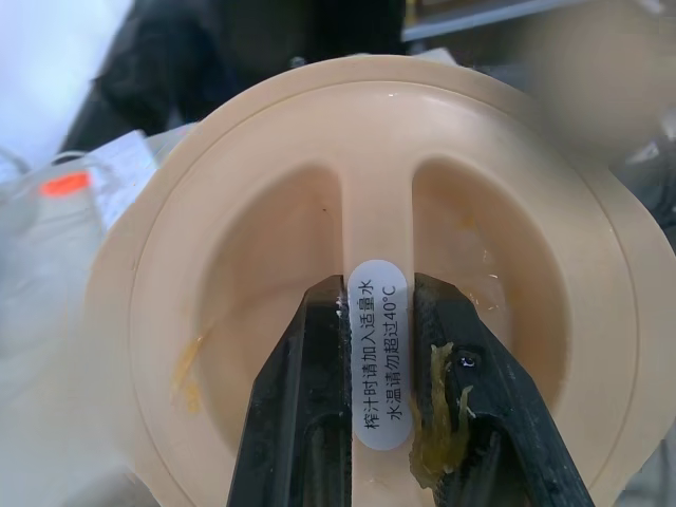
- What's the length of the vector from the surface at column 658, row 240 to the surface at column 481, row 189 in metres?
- 0.043 metres
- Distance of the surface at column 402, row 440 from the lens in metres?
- 0.085 metres
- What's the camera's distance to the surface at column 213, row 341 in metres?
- 0.107 metres
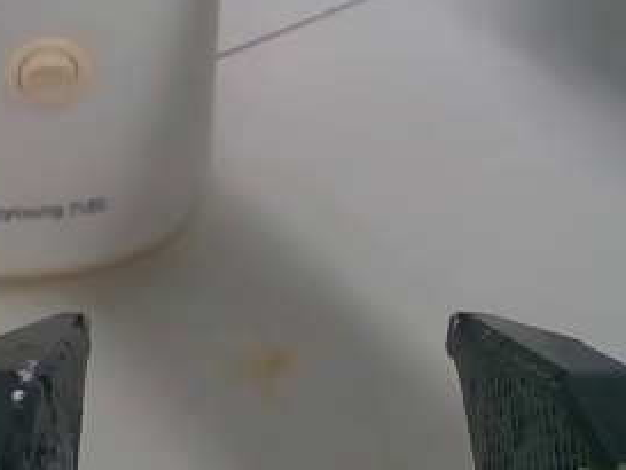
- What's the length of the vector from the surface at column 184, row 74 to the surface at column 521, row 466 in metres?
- 0.210 metres
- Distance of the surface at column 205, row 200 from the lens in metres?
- 0.329 metres
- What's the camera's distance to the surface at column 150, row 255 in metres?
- 0.303 metres
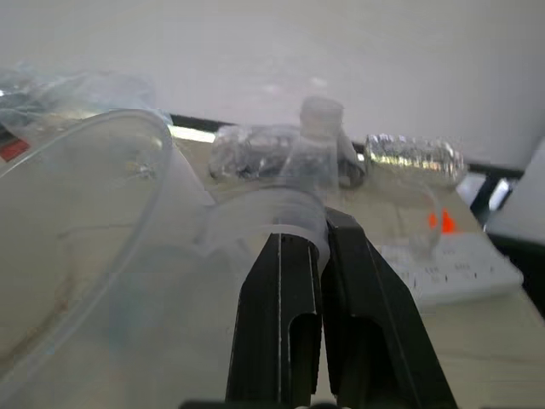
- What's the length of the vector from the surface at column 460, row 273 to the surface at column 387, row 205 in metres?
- 0.163 metres
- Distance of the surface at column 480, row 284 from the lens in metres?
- 0.366 metres
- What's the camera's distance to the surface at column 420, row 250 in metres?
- 0.410 metres
